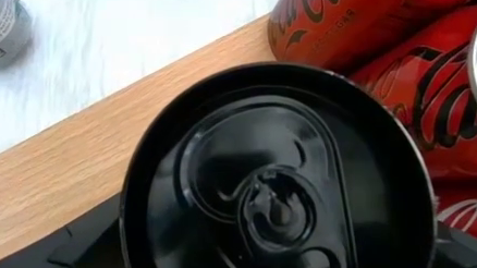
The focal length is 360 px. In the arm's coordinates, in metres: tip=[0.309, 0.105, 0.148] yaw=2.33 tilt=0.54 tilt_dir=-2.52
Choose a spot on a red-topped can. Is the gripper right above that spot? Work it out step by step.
Red-topped can: pixel (468, 83)
Going straight down, the gripper lands at: (248, 203)
Gap right in the picture ≈ 0.068 m
Gap up in the picture ≈ 0.037 m
Picture right, in the arm's axes = (cos(yaw), sin(yaw)) = (cos(2.33), sin(2.33)) = (-0.688, 0.725)
Picture up, in the arm's axes = (-sin(yaw), cos(yaw)) = (-0.725, -0.688)
Move = gap right * picture right + gap up * picture up = 0.068 * (-0.688, 0.725) + 0.037 * (-0.725, -0.688) = (-0.074, 0.024) m
Target = tip + move = (0.309, 0.105) + (-0.074, 0.024) = (0.235, 0.129) m
Distance to move = sqrt((-0.074)^2 + 0.024^2) = 0.078 m
Lined up (within 0.02 m)? 0.078 >= 0.02, so no
